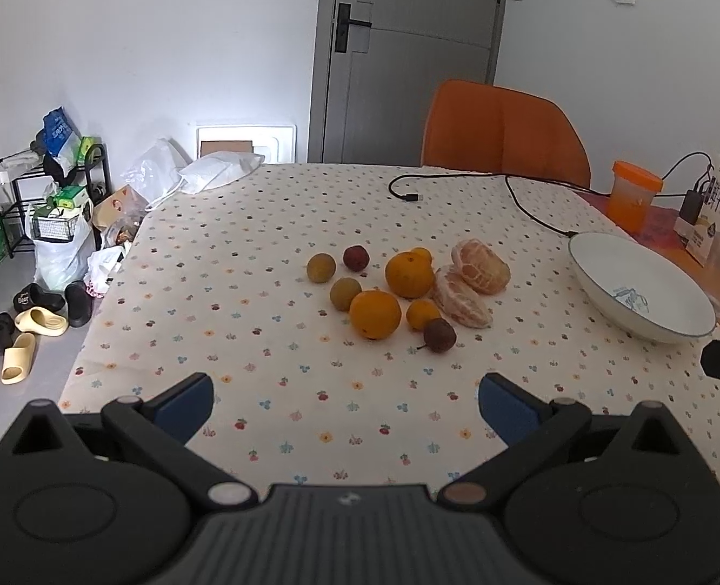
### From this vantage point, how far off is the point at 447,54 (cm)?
163.1 cm

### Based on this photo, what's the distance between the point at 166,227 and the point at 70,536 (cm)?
43.2 cm

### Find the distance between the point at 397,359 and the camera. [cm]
29.4 cm

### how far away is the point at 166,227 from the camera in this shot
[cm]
41.8 cm

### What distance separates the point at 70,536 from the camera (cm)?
4.0 cm

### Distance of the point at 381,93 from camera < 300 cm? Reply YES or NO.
YES

